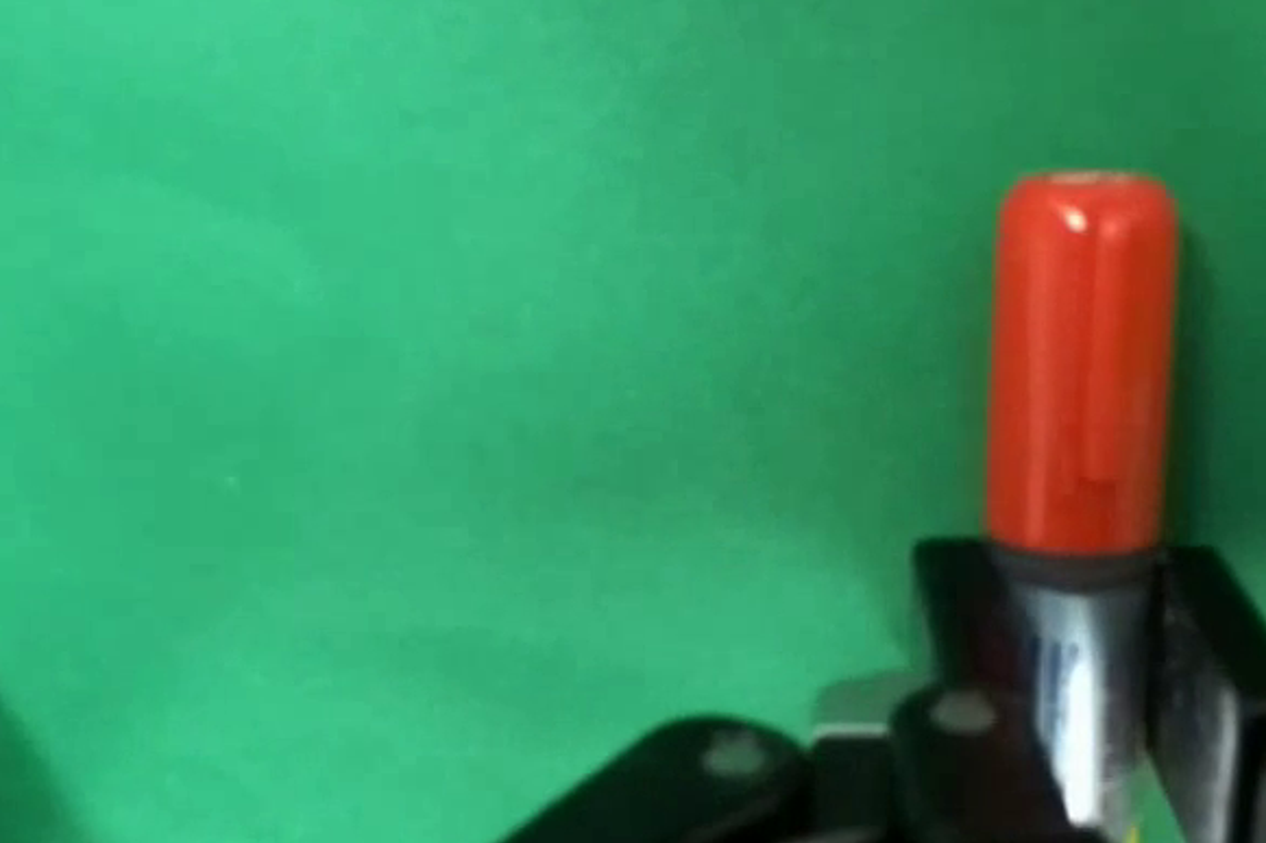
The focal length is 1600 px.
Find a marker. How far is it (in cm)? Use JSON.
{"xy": [1088, 227], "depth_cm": 15.2}
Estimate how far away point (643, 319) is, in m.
0.17
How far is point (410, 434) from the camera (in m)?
0.18
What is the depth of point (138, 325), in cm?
17.8
